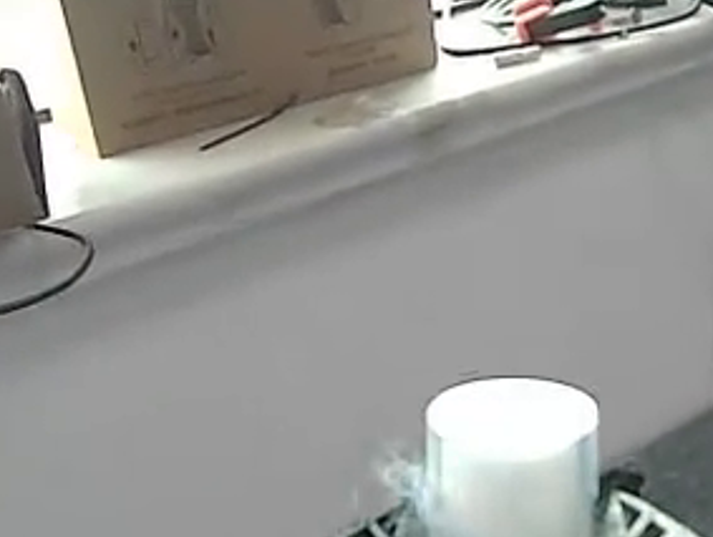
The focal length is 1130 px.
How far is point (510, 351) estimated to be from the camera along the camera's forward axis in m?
0.635

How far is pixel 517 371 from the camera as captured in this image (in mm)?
640

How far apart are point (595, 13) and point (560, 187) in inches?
3.82

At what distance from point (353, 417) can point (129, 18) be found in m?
0.216

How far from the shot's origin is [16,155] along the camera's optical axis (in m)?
0.404

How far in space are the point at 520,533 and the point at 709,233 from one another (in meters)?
0.628

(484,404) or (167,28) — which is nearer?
(484,404)

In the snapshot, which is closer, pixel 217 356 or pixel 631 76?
pixel 217 356

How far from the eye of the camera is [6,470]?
484mm

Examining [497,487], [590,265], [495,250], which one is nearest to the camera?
[497,487]

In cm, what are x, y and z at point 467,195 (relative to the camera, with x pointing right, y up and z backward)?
(5.8, 3.8, -59.6)

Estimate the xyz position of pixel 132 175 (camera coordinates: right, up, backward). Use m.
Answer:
(-0.094, 0.039, -0.498)

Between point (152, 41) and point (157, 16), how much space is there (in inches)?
0.44

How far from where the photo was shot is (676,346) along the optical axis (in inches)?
28.26

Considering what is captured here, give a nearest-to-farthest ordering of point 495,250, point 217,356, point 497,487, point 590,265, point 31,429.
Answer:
point 497,487 → point 31,429 → point 217,356 → point 495,250 → point 590,265

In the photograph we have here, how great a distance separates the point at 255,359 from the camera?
54.2 cm

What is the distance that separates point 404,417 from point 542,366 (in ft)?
0.329

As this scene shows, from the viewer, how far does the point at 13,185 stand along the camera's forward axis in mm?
407

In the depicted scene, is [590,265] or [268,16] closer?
[268,16]

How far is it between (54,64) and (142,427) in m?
0.169

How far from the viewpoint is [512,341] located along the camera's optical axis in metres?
0.634

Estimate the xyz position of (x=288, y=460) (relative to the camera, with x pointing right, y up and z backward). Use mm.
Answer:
(-34, -95, -563)

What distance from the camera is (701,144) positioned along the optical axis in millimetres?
692
